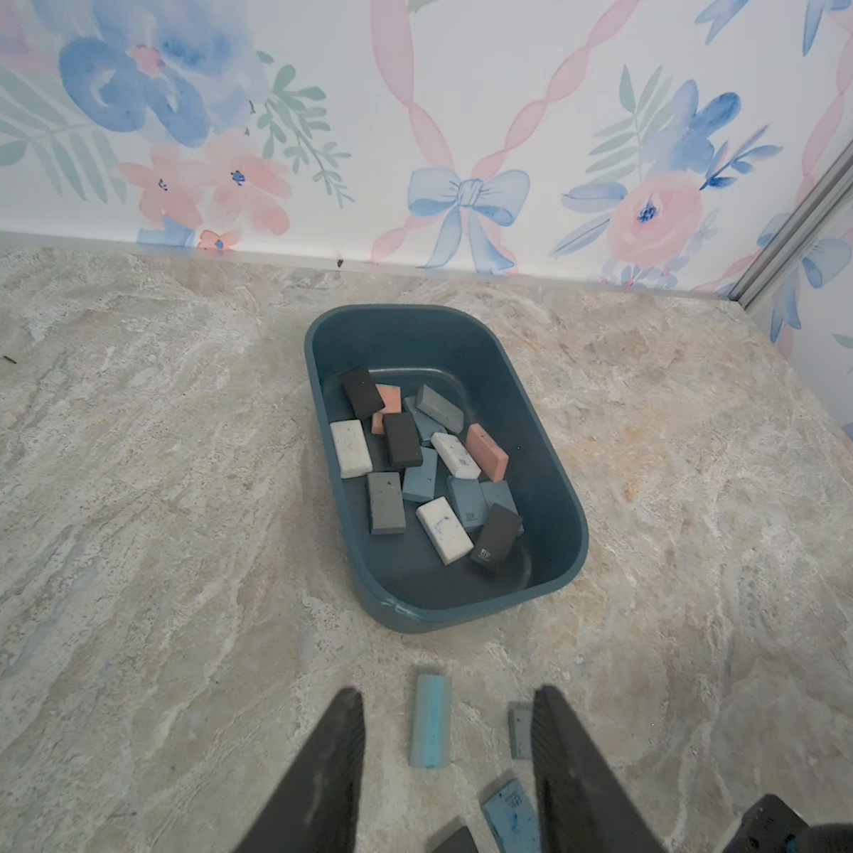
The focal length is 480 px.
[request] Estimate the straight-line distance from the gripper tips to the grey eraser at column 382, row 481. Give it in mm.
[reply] 271 millimetres
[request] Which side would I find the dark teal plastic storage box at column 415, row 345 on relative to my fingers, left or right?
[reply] Left
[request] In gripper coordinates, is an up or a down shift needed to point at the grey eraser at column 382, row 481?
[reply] Down
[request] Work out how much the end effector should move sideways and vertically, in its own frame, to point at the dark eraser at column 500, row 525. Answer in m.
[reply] Right 0.037 metres, then down 0.131 metres
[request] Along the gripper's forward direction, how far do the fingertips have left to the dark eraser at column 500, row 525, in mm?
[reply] 228 millimetres
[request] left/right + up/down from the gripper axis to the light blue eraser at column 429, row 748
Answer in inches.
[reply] Left 0.5 inches, then down 7.2 inches
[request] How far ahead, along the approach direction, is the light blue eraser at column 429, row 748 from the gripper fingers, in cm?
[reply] 10.5 centimetres
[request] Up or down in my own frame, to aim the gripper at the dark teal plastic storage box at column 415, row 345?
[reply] Down
